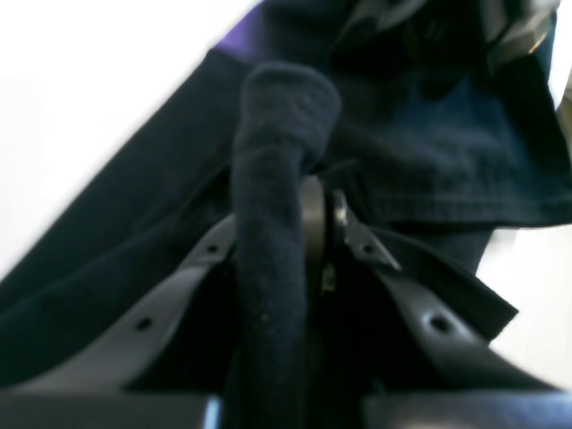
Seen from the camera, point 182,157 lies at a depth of 18 centimetres.
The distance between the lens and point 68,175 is 16 centimetres.
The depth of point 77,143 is 17 centimetres.
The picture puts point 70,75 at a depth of 18 centimetres.
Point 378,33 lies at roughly 19 centimetres from the camera.
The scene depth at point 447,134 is 18 centimetres.
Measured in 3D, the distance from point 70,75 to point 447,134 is 21 centimetres.
